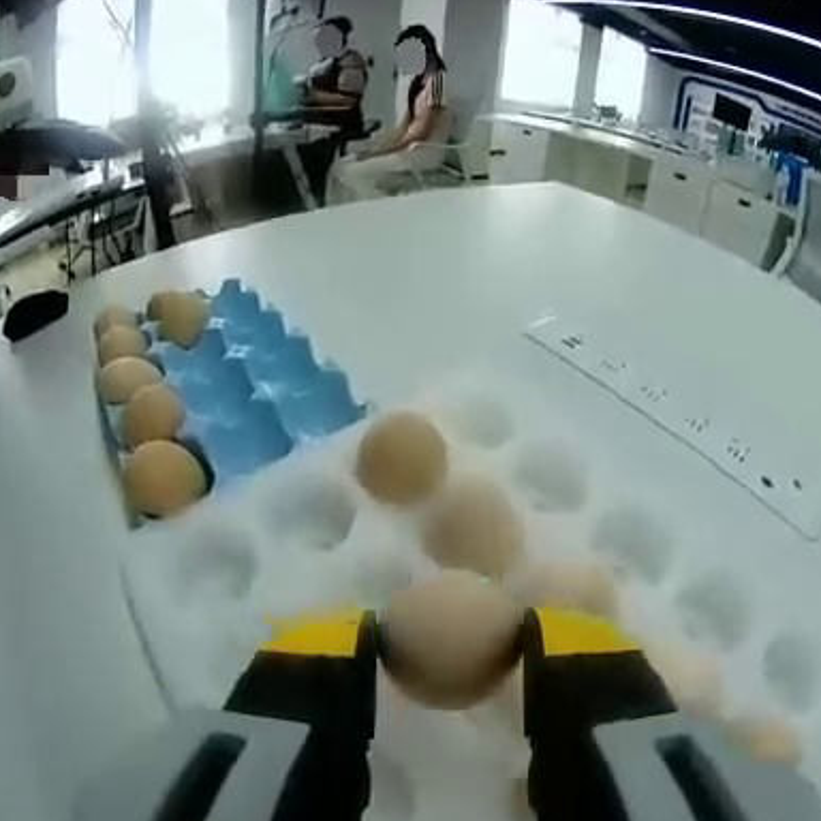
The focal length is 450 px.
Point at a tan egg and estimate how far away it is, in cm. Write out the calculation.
Pixel: (403, 454)
Edge pixels: (401, 411), (401, 503)
Span in the image = 503 - 411 = 92 px
Actual span ≈ 4.1 cm
Distance from the camera = focal length × actual span / span in the image = 450 × 4.1 / 92 = 20.1 cm
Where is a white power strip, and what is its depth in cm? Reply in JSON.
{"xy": [796, 497], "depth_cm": 24.5}
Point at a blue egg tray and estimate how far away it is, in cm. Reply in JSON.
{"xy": [259, 396], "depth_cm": 23.7}
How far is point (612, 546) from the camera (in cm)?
18.5
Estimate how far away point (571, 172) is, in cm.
288.2
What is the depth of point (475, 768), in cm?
11.0
